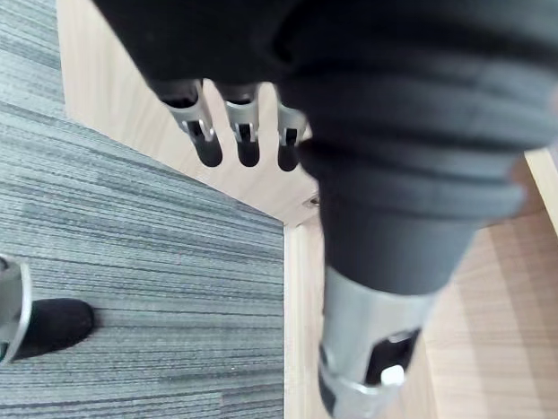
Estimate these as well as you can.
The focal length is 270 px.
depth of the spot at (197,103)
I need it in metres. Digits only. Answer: 0.111
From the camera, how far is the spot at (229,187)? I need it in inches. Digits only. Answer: 18.2
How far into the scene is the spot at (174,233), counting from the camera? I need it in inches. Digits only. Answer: 18.5
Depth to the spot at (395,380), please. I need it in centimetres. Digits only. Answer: 6.2
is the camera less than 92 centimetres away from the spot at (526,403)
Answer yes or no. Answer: yes
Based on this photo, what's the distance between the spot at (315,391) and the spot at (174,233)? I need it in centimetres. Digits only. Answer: 35.6
